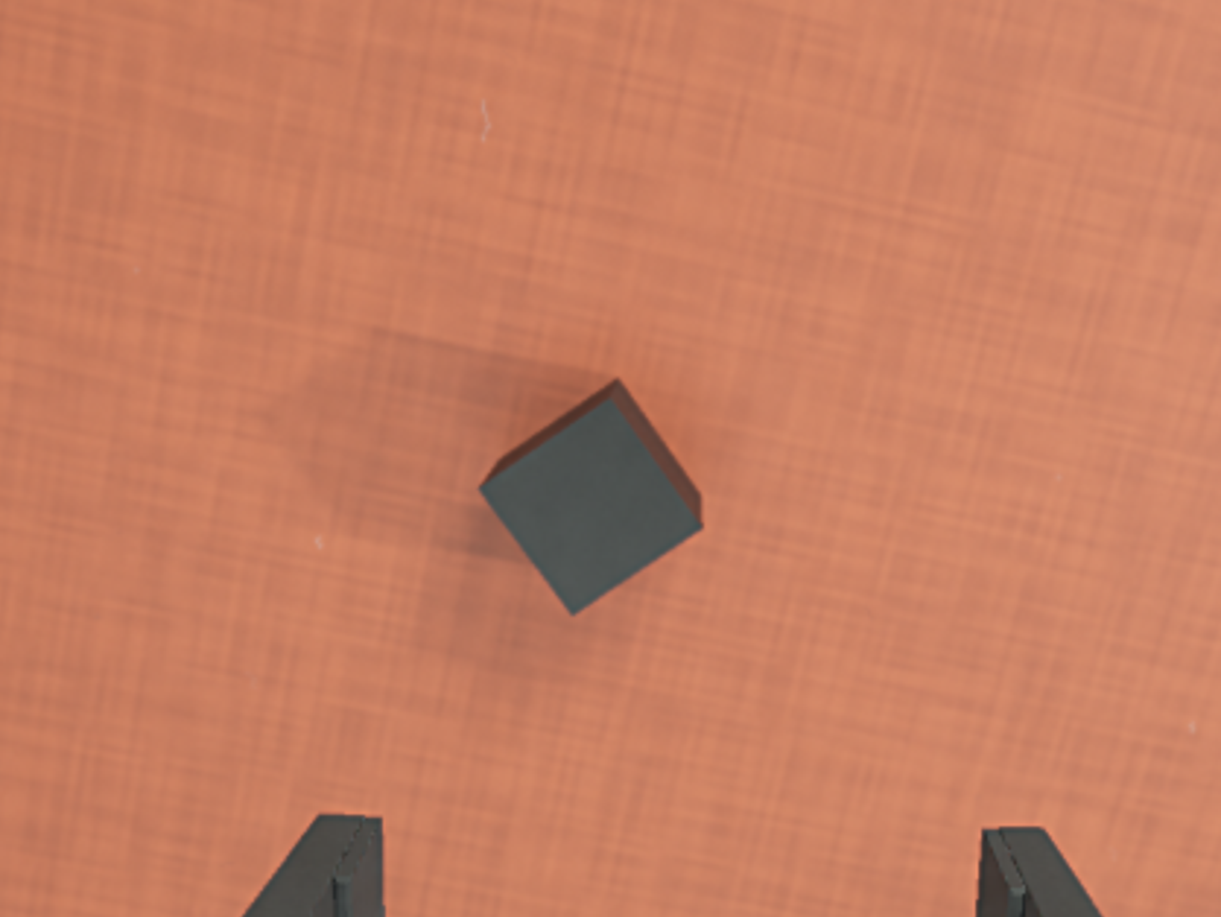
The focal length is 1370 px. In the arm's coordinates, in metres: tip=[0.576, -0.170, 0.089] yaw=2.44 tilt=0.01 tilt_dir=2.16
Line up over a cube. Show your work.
Cube: pixel (594, 497)
Spot straight below the gripper: (684, 588)
Error right in the image ≈ -0.017 m
Error up in the image ≈ 0.025 m
Image right, in the arm's axes = (cos(yaw), sin(yaw)) = (cos(2.44), sin(2.44)) = (-0.764, 0.645)
Image up, in the arm's axes = (-sin(yaw), cos(yaw)) = (-0.645, -0.764)
Move = error right * image right + error up * image up = -0.017 * (-0.764, 0.645) + 0.025 * (-0.645, -0.764) = (-0.003, -0.030) m
Target = tip + move = (0.576, -0.170) + (-0.003, -0.030) = (0.573, -0.200) m
Length of the move = sqrt((-0.003)^2 + (-0.030)^2) = 0.030 m
Already lined up (within 0.02 m)? 0.030 >= 0.02, so no
